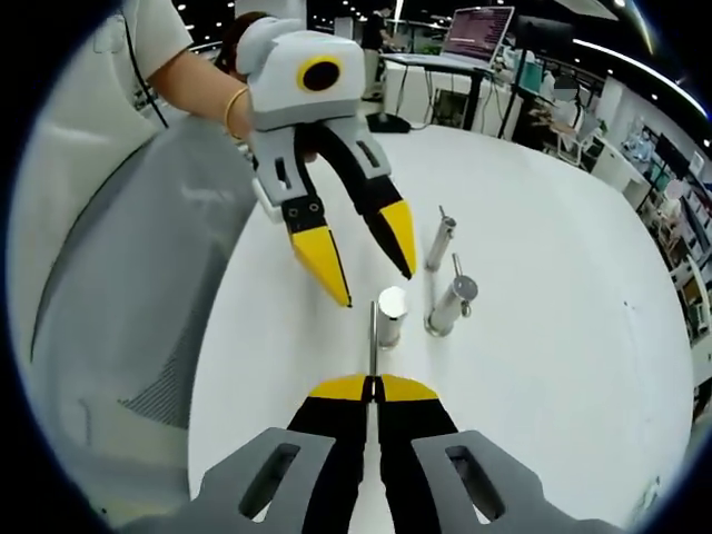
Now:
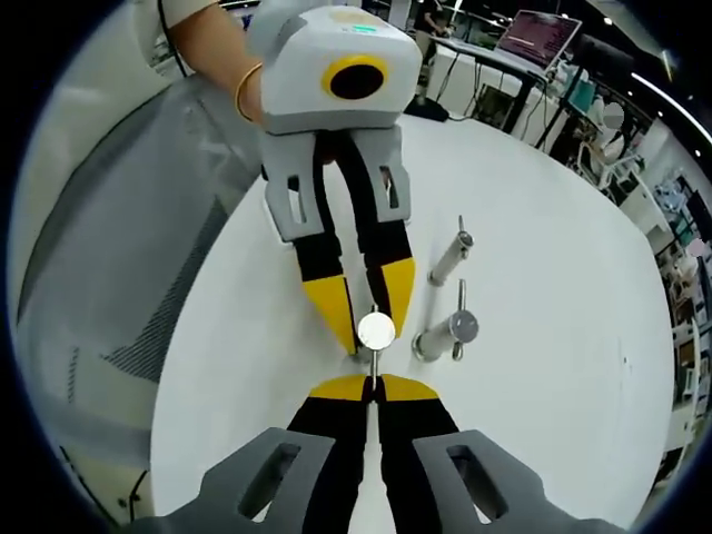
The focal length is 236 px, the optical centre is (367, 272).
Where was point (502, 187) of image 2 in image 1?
[471, 178]
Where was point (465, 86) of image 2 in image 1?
[420, 95]
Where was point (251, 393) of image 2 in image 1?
[287, 401]
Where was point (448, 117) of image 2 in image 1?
[410, 127]
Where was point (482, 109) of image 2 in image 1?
[440, 113]
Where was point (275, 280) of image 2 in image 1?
[290, 296]
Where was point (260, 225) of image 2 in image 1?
[265, 251]
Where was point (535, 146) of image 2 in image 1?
[497, 136]
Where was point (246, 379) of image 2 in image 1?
[280, 390]
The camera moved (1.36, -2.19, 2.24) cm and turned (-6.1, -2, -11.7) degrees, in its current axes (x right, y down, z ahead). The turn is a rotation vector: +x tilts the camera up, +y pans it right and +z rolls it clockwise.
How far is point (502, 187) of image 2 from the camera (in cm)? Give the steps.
In image 1: (471, 178)
Lens distortion: too large to triangulate
Depth ≈ 29.1 cm
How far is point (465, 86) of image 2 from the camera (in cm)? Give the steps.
In image 1: (420, 95)
Lens distortion: too large to triangulate
Depth ≈ 126.8 cm
